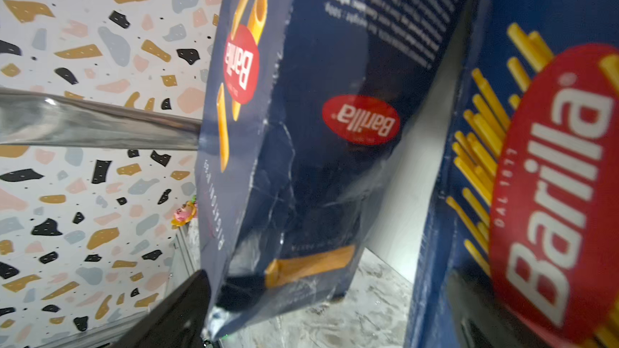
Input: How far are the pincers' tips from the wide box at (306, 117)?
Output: 6.1 cm in a straight line.
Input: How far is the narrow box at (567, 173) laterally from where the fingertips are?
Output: 6.8 cm to the right, more or less.
